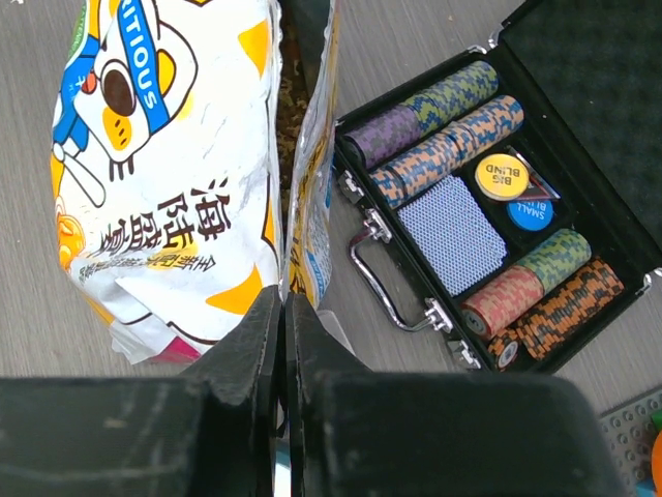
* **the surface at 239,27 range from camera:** 170 millimeters
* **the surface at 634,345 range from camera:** 489 millimeters
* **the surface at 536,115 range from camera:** 469 millimeters
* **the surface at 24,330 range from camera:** 340 millimeters
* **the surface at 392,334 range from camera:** 422 millimeters
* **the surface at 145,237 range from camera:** 207 millimeters
